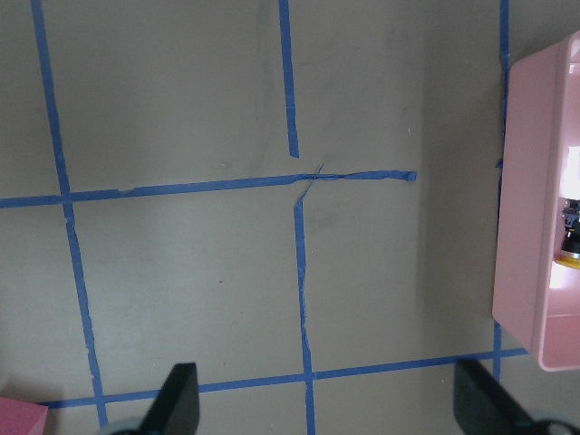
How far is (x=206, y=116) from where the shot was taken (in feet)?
1.436

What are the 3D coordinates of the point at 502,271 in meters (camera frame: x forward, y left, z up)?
(0.479, -0.241, -0.060)

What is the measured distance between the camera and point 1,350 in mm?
464

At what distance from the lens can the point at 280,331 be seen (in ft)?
1.605

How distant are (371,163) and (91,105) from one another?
0.974 feet

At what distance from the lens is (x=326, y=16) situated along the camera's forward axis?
0.430m

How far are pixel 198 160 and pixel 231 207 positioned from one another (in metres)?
0.060

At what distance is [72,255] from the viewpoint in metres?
0.452

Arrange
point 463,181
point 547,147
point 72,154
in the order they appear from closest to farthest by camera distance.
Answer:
point 547,147 → point 72,154 → point 463,181

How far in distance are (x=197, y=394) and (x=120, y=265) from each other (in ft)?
1.141

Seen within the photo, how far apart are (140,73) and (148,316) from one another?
0.856 feet

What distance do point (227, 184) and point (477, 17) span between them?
1.044ft

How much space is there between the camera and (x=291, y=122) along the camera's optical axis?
44.7 centimetres

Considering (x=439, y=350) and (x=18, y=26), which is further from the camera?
(x=439, y=350)

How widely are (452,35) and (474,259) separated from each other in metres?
0.251

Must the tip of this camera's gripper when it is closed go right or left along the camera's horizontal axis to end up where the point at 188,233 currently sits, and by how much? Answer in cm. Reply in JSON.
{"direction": "left", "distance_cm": 12.4}

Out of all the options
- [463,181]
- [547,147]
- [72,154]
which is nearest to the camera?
[547,147]

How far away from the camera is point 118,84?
42.4cm

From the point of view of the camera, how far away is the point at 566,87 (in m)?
0.369

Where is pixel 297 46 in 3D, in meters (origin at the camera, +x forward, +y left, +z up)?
(0.433, -0.007, 0.177)

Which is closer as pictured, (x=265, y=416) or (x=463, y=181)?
(x=463, y=181)

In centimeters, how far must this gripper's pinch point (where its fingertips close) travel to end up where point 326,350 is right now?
35.4

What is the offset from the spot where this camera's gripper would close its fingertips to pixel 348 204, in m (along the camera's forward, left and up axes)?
(0.308, -0.052, 0.074)

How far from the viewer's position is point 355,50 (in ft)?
1.440

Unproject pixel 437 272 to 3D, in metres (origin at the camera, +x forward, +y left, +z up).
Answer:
(0.494, -0.171, -0.063)

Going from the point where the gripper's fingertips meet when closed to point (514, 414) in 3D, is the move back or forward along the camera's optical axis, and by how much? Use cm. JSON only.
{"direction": "back", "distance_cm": 5.0}

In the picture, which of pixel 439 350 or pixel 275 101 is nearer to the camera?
pixel 275 101
